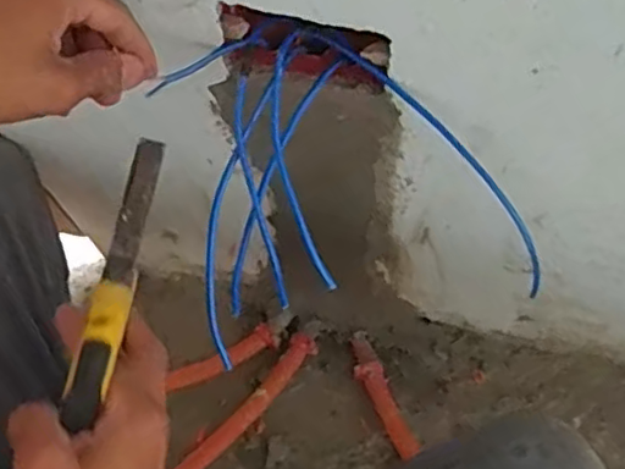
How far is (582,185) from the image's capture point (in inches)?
17.63

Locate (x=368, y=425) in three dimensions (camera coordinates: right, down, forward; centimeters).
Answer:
(5.7, 19.7, 74.4)

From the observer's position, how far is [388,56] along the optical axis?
1.269 feet

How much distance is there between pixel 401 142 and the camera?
1.489 feet

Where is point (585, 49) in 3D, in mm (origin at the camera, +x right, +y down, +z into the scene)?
(131, -89, 342)

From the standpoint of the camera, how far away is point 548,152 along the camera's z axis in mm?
422

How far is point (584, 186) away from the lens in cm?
44.8

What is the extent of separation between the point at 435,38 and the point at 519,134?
0.287ft

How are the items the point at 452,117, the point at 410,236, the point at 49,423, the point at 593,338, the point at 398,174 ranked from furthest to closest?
the point at 593,338, the point at 410,236, the point at 398,174, the point at 452,117, the point at 49,423

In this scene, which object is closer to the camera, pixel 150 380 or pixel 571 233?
pixel 150 380

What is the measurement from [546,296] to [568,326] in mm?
67

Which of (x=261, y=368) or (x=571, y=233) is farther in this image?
(x=261, y=368)

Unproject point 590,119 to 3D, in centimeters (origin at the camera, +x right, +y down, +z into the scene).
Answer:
(15.0, -6.2, 38.6)

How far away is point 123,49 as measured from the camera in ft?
1.213

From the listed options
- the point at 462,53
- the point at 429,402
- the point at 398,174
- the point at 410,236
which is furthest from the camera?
the point at 429,402

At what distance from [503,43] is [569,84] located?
4.3 cm

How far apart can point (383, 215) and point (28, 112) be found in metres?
0.288

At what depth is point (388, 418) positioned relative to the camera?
0.732m

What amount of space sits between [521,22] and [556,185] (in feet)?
0.481

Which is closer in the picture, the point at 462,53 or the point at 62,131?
the point at 462,53

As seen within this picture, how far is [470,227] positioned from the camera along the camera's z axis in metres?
0.534

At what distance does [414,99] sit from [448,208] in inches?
5.10

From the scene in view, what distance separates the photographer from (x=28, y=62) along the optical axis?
32.0 centimetres
